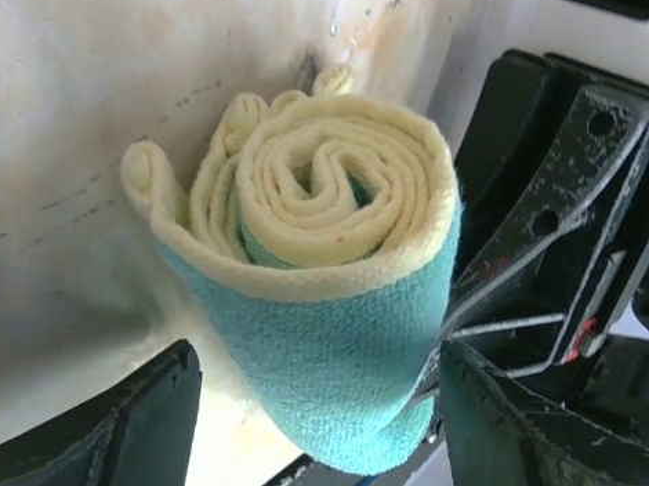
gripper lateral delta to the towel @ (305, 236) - Left 0.002 metres.
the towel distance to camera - 0.114 metres.
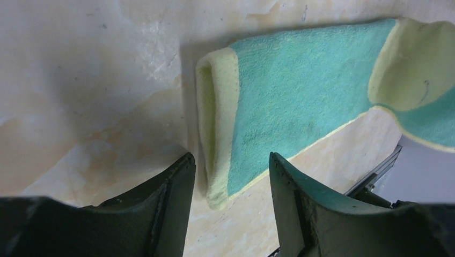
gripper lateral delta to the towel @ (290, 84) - Right 0.044 metres.
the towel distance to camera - 0.174 metres.
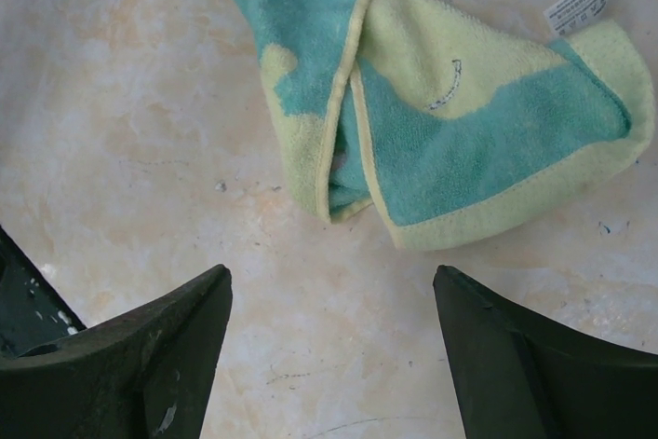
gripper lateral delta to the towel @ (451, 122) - Right 0.055 metres.
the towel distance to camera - 0.195 metres.
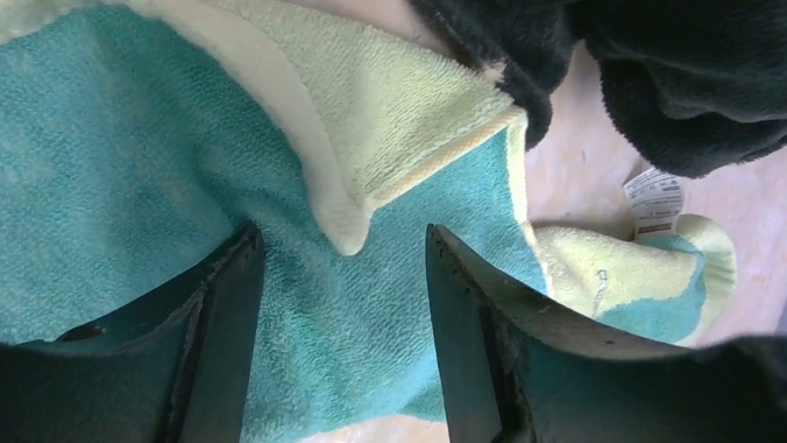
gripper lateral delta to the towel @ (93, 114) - Left 0.059 metres.
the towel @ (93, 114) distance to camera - 0.117 metres.
